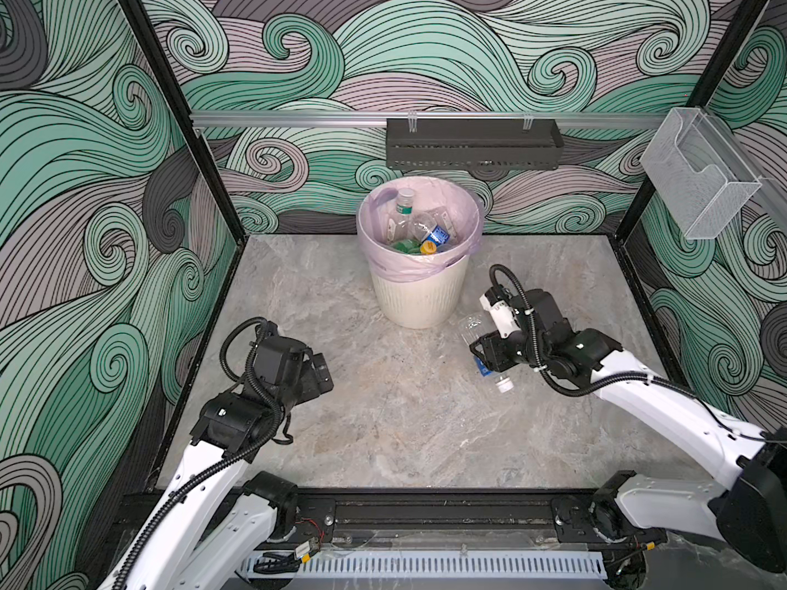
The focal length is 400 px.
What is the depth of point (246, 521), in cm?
59.4
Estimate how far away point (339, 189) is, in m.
1.159
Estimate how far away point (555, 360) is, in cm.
58.1
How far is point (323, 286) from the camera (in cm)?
111.9
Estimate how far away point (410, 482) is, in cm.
79.6
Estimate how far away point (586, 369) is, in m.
0.545
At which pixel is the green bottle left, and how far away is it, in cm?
(408, 246), 92.1 cm
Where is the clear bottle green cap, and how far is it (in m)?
(402, 229), 0.971 m
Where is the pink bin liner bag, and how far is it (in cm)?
(379, 202), 94.1 cm
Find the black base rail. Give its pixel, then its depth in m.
(324, 520), 0.743 m
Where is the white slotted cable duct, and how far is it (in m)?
(568, 564), 0.710 m
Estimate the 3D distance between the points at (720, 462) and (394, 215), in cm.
75.0
